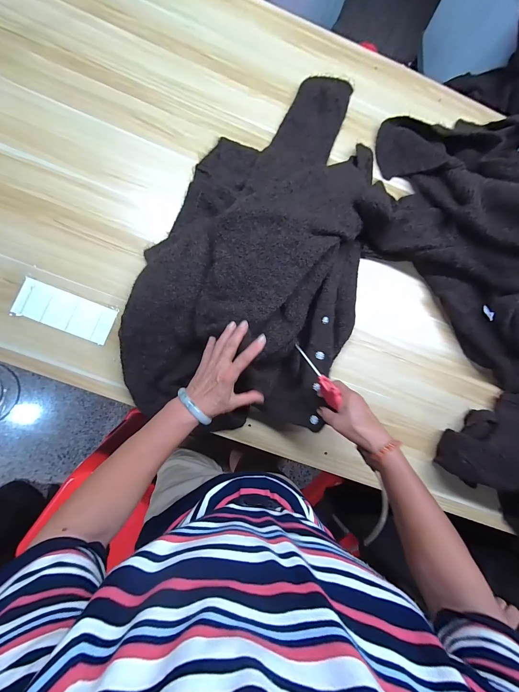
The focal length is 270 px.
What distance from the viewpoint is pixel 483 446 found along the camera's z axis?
0.538 m

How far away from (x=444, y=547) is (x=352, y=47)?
102.8 centimetres

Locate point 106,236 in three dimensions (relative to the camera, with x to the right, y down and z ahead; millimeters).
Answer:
(-318, -228, 559)

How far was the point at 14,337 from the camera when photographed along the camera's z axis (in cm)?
53.3

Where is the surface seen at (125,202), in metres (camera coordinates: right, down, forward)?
(-0.289, -0.309, 0.580)

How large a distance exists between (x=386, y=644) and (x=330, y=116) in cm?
86.6

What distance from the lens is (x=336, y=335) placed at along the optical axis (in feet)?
1.849

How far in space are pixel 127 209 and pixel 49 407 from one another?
1001mm

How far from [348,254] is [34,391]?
1.339m

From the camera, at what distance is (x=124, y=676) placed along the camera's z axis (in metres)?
0.160

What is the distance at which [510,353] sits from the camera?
56.7cm

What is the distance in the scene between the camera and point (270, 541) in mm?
273

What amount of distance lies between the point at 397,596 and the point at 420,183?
751mm

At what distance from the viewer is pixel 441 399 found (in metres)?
0.626

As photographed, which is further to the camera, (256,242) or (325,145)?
(325,145)

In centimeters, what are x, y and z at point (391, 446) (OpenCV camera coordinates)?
(19.1, 14.6, 38.9)

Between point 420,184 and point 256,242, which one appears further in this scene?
point 420,184

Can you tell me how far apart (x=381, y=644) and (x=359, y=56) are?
1.036m

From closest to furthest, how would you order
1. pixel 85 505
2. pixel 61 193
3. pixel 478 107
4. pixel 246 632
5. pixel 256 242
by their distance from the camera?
pixel 246 632, pixel 85 505, pixel 256 242, pixel 61 193, pixel 478 107

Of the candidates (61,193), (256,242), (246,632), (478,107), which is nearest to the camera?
(246,632)

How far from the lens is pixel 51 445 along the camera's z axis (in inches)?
44.74

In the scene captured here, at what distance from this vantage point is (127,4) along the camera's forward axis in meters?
0.607

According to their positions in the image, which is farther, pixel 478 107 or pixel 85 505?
pixel 478 107
